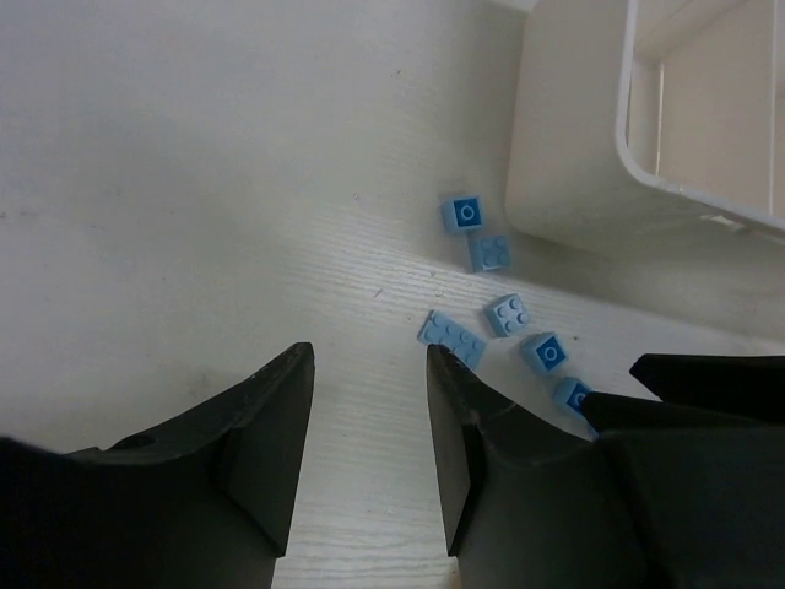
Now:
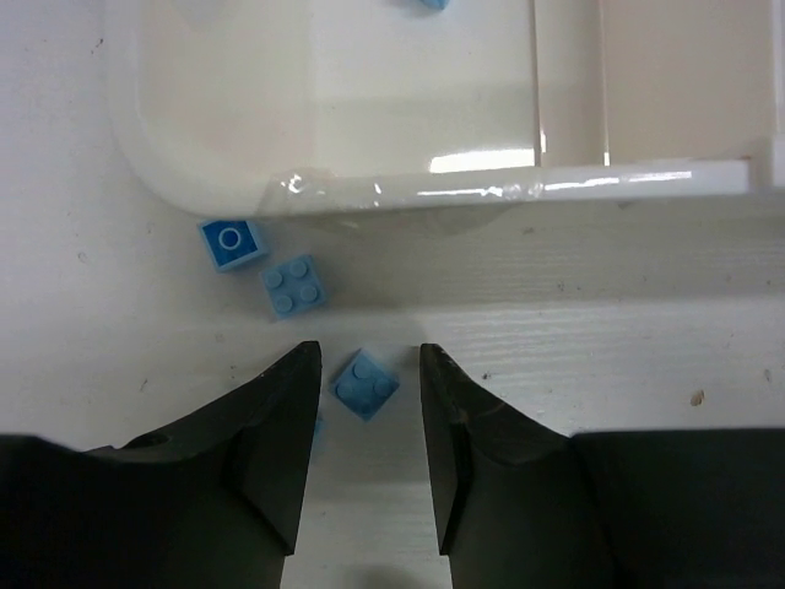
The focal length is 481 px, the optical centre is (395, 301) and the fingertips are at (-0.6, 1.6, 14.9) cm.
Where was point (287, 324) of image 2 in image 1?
[478, 277]
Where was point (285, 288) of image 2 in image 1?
[492, 252]
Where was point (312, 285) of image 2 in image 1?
[506, 255]
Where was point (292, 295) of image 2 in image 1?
[495, 257]
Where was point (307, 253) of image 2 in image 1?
[506, 235]
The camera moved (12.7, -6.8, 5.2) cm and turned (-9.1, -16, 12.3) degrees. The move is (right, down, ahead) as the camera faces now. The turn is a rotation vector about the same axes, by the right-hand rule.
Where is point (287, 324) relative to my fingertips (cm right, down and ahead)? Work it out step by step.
In image 1: (478, 277)
Lens distortion: small
Corrected for the turn = (478, 277) rotated by (9.1, 16, -12.3) degrees = (614, 158)
Parallax in x = 614 - 287 = 327 px
Pixels from centre = 614 - 395 = 219 px
Depth = (focal length * move right - pixels from centre * move ahead) / parallax = (481 * 12.7 - 219 * 5.2) / 327 = (6108.7 - 1138.8) / 327 = 4969.9 / 327 = 15.2 cm
Right of the camera = (x - centre x) * depth / focal length = (287 - 395) * 15.2 / 481 = -3.4 cm
Down from the camera = (y - centre y) * depth / focal length = (324 - 301) * 15.2 / 481 = 0.7 cm
Offset = (right, down, depth) - fingertips = (-3.4, 0.7, 15.2) - (-0.6, 1.6, 14.9) = (-2.8, -0.9, 0.3) cm
Between the fingers? maybe
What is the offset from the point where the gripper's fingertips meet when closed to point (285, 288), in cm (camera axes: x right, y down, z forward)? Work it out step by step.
In image 1: (492, 252)
Lens distortion: small
Corrected for the turn = (492, 252) rotated by (9.1, 16, -12.3) degrees = (626, 125)
Parallax in x = 626 - 285 = 341 px
Pixels from centre = 626 - 395 = 231 px
Depth = (focal length * move right - pixels from centre * move ahead) / parallax = (481 * 12.7 - 231 * 5.2) / 341 = (6108.7 - 1201.2) / 341 = 4907.5 / 341 = 14.4 cm
Right of the camera = (x - centre x) * depth / focal length = (285 - 395) * 14.4 / 481 = -3.3 cm
Down from the camera = (y - centre y) * depth / focal length = (288 - 301) * 14.4 / 481 = -0.4 cm
Offset = (right, down, depth) - fingertips = (-3.3, -0.4, 14.4) - (-0.6, 1.6, 14.9) = (-2.7, -2.0, -0.5) cm
Between the fingers? maybe
